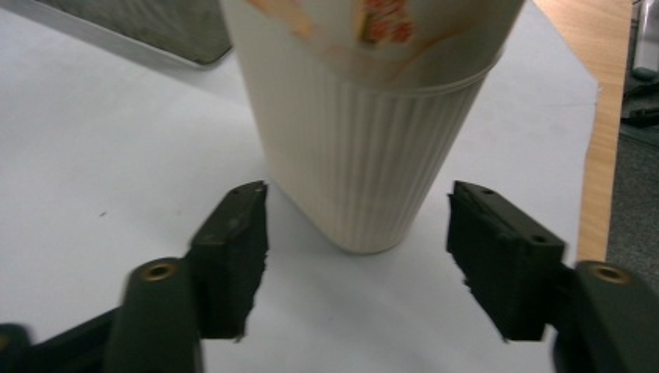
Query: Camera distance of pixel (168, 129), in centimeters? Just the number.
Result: 22.4
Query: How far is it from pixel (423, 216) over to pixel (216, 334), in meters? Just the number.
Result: 0.141
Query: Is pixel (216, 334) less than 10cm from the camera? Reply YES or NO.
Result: YES
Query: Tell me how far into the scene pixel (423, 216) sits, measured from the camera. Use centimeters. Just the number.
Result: 19.0
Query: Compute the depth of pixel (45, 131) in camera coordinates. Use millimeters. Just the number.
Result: 225
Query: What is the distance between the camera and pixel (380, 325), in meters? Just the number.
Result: 0.162
